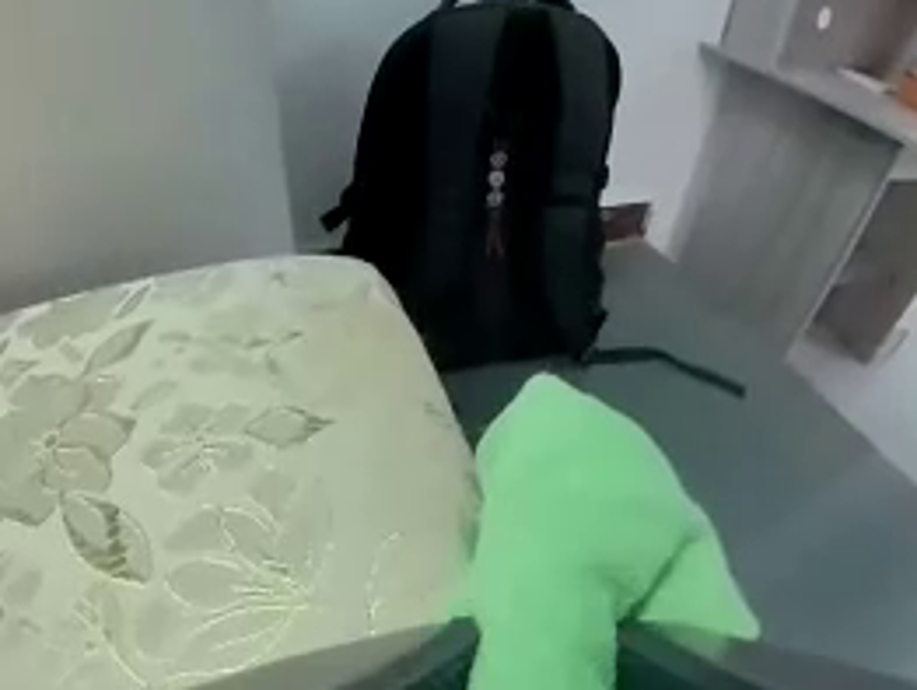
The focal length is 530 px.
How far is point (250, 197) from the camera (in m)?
0.328
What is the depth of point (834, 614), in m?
0.562
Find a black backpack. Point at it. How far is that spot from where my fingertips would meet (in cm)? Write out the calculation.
Where the fingertips would meet: pixel (573, 610), depth ≈ 11.0 cm
Black backpack: pixel (481, 159), depth ≈ 56.7 cm
Ahead = object depth - fingertip depth = 56.7 - 11.0 = 45.7 cm
Right of the fingertips ≈ -7.0 cm
Down from the fingertips ≈ -28.8 cm
Total distance = √(ahead² + right² + down²) = √(45.7² + (-7.0)² + (-28.8)²) = 54.5 cm
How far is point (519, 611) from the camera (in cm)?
10.7
